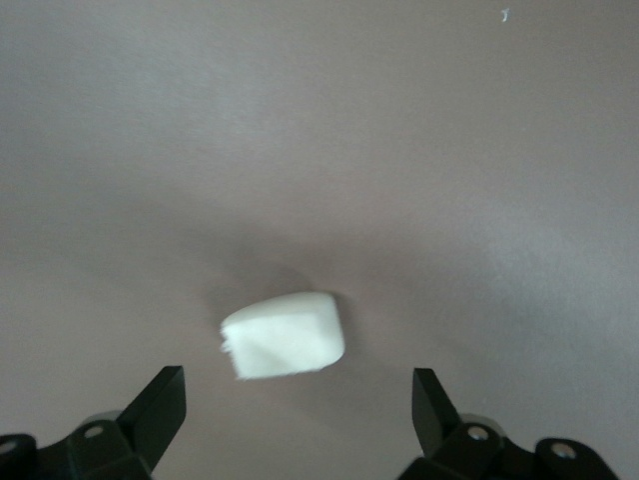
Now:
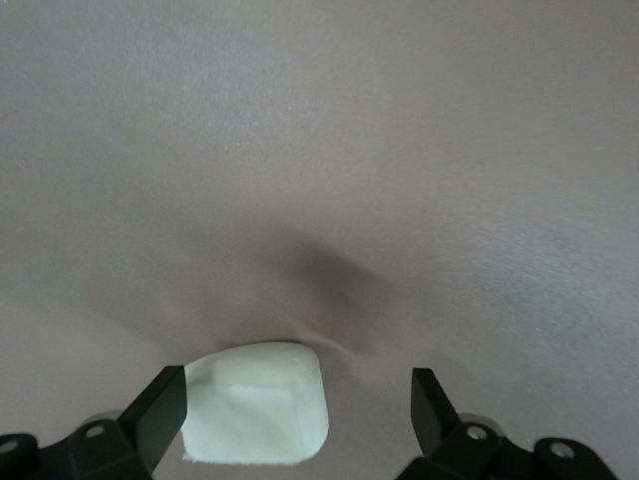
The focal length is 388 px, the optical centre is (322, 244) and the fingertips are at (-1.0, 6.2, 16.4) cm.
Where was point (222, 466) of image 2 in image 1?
[268, 378]
